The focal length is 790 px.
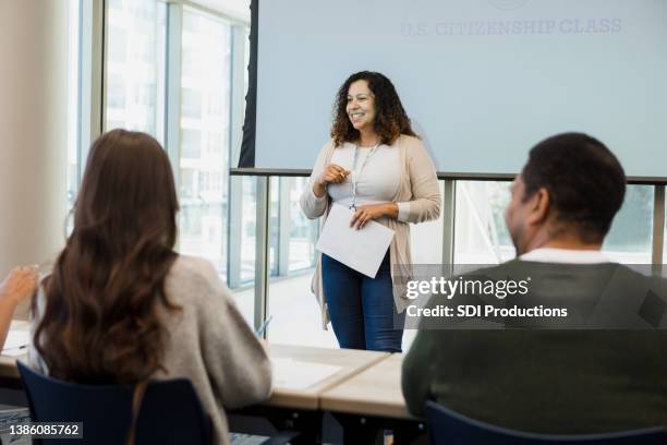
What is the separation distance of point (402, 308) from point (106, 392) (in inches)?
75.1

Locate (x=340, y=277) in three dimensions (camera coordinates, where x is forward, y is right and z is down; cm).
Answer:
(321, 3, 23)

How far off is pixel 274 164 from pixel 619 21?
6.18 ft

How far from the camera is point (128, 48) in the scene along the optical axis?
5.40 m

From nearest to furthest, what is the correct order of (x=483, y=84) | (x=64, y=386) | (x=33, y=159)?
(x=64, y=386), (x=483, y=84), (x=33, y=159)

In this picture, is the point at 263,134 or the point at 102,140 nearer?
the point at 102,140

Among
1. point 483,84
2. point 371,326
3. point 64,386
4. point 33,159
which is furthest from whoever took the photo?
point 33,159

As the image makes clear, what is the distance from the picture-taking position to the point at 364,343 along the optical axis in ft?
10.7

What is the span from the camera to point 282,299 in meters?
5.00

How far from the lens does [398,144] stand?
3.31 m

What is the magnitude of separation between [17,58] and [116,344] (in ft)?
11.4

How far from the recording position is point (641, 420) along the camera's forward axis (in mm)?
1391

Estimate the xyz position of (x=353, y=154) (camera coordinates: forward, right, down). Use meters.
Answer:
(3.31, 0.09, -0.29)

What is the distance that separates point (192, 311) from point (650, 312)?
885mm

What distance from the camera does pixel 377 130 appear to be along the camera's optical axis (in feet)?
10.9

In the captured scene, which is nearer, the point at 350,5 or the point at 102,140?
the point at 102,140

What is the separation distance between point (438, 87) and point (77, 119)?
2.55 metres

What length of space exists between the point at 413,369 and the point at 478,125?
255cm

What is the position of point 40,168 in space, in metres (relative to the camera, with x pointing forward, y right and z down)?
(4.60, -1.71, -0.32)

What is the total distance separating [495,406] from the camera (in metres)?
1.41

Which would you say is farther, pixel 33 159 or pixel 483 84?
pixel 33 159

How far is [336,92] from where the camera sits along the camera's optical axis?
415 centimetres

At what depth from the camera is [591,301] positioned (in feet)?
4.76
